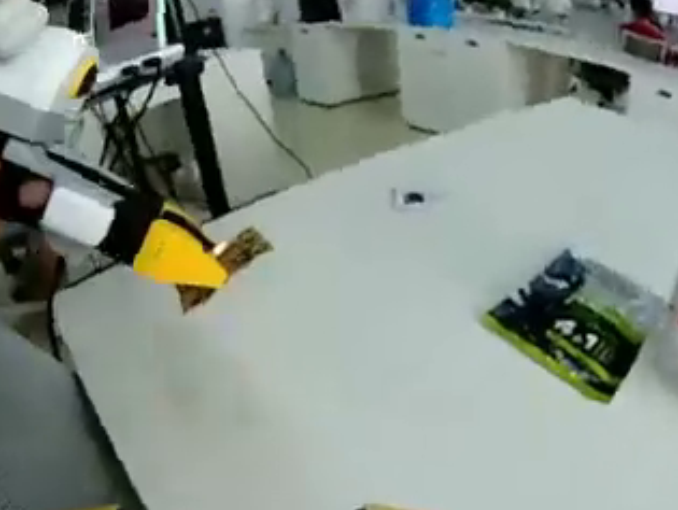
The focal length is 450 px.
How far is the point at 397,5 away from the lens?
3078 mm

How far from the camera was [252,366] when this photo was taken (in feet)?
0.985

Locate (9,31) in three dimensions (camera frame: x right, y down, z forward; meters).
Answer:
(-0.148, -0.117, 0.158)

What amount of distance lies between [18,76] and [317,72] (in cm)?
382.4

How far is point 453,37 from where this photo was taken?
102.54 inches

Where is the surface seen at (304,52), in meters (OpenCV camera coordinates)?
(-0.224, -1.767, 3.701)

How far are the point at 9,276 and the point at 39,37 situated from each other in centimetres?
201.1

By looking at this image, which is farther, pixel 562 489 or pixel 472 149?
pixel 472 149

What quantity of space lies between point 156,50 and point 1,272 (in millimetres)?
1920

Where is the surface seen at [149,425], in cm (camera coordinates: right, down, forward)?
(-11.8, 10.8, 25.7)

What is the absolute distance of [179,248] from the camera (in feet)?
0.709

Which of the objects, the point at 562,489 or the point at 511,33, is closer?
the point at 562,489

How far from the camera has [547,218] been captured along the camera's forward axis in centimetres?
46.5

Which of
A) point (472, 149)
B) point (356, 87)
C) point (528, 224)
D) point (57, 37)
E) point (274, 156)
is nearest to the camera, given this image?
point (57, 37)

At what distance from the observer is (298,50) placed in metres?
3.733

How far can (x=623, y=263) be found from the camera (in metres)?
0.390

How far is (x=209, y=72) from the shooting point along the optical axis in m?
1.800

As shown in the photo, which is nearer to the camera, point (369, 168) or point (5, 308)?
point (369, 168)

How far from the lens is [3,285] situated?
5.411 ft

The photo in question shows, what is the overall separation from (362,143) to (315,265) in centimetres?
268.3

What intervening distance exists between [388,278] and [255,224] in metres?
0.165

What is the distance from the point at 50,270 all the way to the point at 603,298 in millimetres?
1683

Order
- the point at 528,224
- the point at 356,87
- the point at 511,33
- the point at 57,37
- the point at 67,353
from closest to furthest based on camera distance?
the point at 57,37
the point at 67,353
the point at 528,224
the point at 511,33
the point at 356,87
